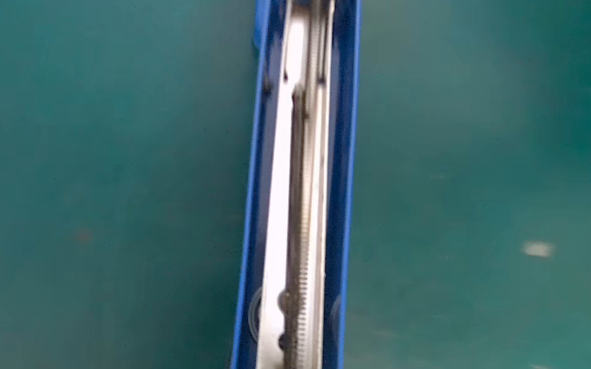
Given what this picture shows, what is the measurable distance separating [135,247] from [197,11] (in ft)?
0.239

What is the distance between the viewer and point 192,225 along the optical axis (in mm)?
125

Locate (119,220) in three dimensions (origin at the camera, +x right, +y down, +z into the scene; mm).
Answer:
(-53, 11, 122)

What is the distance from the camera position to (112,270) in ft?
0.387

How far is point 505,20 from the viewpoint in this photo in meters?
0.162

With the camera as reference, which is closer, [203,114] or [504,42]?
[203,114]

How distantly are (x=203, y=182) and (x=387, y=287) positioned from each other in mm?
66

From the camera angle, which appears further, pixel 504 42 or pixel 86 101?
pixel 504 42

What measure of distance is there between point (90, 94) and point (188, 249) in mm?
53

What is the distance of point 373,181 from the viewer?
0.458ft

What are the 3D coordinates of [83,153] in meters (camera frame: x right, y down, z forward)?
(-0.064, -0.008, 0.124)

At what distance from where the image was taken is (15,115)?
12.3 centimetres

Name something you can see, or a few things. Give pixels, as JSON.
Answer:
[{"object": "stapler", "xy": [344, 156]}]

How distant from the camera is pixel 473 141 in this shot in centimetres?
15.0

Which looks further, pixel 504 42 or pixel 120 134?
pixel 504 42

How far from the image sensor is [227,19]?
0.466ft

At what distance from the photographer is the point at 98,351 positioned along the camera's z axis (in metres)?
0.112

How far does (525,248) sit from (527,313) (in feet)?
0.067
